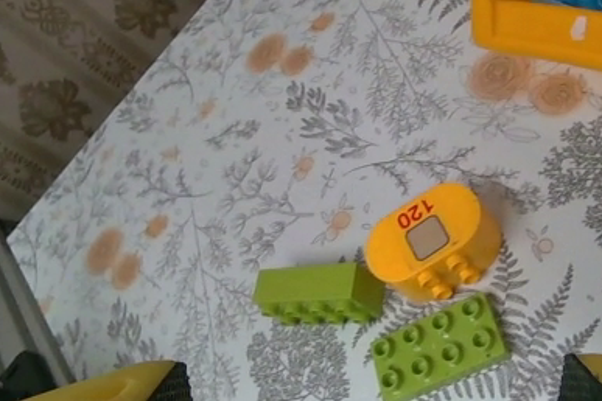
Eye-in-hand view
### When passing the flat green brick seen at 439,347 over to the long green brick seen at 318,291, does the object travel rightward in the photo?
no

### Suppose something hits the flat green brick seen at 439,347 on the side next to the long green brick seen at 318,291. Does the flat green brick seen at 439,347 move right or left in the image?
right

